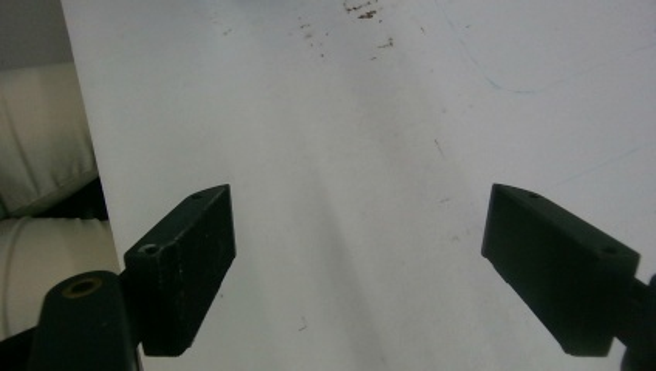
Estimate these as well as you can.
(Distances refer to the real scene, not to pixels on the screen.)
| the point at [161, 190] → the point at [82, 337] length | 203mm |
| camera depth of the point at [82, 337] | 51mm |
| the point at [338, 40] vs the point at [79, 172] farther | the point at [79, 172] |
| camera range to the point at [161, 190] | 237mm |
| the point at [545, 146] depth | 248mm |
